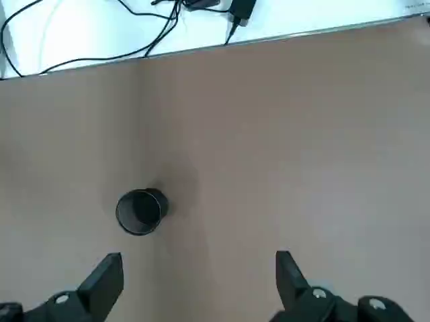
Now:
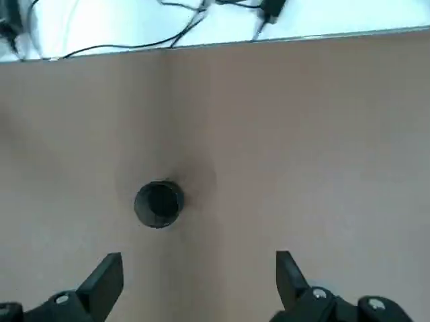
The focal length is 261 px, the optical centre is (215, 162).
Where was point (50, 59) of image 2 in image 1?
[28, 76]
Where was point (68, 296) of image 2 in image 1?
on the gripper
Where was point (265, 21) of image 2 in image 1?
[235, 24]
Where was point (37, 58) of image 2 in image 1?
[16, 76]
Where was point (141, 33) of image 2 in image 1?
[115, 45]
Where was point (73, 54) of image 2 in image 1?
[50, 69]
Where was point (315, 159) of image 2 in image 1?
[295, 157]
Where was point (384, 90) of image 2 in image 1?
[359, 84]
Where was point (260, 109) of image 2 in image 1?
[237, 110]
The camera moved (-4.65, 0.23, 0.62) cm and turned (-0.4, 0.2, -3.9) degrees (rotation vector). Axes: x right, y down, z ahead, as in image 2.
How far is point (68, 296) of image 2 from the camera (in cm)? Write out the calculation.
In image 1: it moves with the camera, so can't triangulate
Estimated depth ≈ 9.8 cm
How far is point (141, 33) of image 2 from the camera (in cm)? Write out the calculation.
In image 1: (115, 45)
Lens distortion: small
Without the rotation = (115, 45) rotated by (0.4, -0.2, 3.9) degrees = (122, 36)
Parallax in x = 122 − 141 = -19 px
Pixels from centre = 122 − 215 = -93 px
Depth = (focal length × move right − pixels from centre × move ahead) ÷ parallax = (261 × (-4.65) − (-93) × 0.62) ÷ (-19) = (-1213.65 − (-57.66)) ÷ (-19) = -1155.99 ÷ (-19) = 60.8 cm
